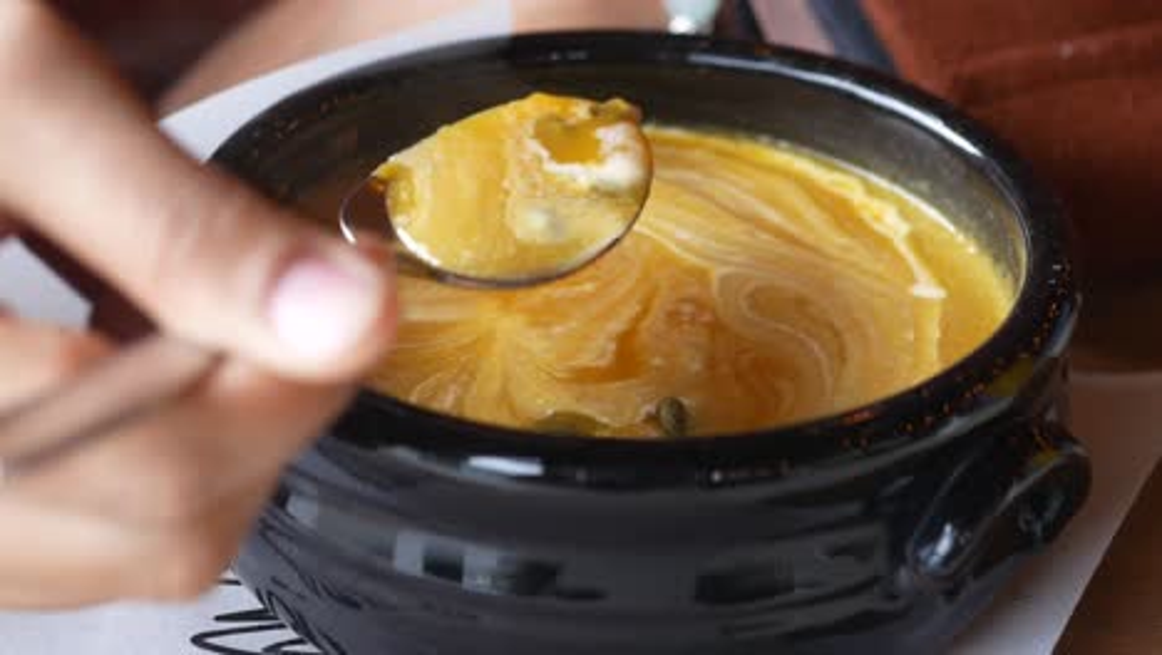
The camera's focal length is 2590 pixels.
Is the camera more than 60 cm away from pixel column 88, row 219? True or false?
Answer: False.
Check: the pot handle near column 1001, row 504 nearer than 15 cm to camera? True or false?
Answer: False.
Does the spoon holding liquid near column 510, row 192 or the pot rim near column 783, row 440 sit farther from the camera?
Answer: The spoon holding liquid.
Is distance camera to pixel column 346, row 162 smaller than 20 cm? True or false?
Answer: False.
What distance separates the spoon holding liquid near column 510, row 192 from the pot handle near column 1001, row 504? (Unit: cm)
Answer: 9.7 cm.
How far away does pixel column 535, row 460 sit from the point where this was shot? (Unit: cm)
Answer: 33.8 cm.
